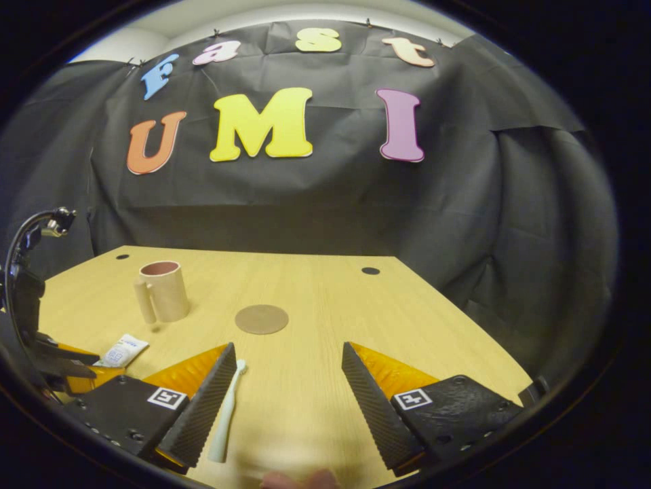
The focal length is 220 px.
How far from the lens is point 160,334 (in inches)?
9.39

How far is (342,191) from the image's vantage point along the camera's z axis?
645 millimetres

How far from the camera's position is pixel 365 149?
0.598 metres

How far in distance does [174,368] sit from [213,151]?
75.6cm

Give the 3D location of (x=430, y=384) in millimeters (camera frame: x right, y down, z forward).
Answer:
(53, 71, 72)

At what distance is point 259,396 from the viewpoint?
17.5 cm

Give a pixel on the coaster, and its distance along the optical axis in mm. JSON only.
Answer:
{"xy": [261, 318], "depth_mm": 335}

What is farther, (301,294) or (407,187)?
(407,187)

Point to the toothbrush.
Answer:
(226, 414)

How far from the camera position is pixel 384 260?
693 millimetres

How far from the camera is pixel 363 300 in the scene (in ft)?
1.403

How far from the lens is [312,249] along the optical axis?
0.713 metres

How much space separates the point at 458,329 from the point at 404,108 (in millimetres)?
718

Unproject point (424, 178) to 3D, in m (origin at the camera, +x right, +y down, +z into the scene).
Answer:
(0.333, -0.244, 0.634)

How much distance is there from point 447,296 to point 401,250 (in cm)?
31.2

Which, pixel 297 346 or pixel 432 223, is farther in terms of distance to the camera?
pixel 432 223

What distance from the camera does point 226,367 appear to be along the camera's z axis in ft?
0.345

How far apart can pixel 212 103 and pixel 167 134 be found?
234 mm

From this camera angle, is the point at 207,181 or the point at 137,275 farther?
the point at 207,181
